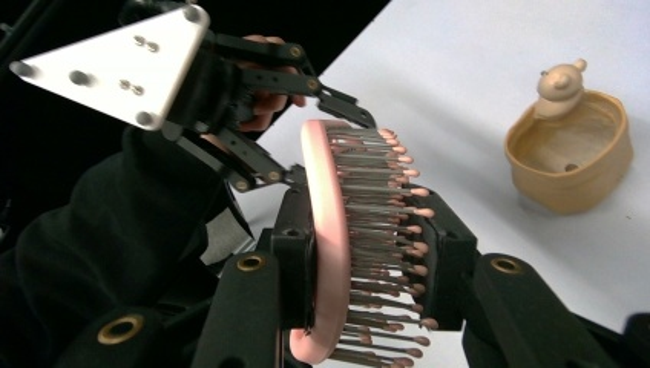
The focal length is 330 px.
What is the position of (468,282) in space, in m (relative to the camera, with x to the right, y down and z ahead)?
(0.032, 0.022, 0.074)

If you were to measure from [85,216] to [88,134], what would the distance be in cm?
86.1

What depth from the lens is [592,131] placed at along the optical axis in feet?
0.880

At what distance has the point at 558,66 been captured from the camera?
236mm

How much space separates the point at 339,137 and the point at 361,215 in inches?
1.51

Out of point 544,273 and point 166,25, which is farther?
point 544,273

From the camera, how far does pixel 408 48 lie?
18.91 inches

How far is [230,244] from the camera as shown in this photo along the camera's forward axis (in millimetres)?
1360

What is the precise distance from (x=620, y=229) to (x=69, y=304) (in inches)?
18.62

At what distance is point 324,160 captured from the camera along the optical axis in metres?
0.093

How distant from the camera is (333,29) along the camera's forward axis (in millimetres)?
1132

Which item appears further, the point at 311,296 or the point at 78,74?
the point at 78,74

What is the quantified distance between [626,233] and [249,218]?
0.430 m

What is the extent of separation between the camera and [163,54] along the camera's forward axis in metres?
0.167

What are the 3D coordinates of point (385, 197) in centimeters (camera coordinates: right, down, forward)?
(1.8, 0.4, 9.6)

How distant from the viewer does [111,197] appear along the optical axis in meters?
0.288

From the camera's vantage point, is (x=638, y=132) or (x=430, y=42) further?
(x=430, y=42)

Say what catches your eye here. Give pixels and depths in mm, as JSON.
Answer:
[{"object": "pink hairbrush", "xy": [330, 253], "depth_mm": 81}]
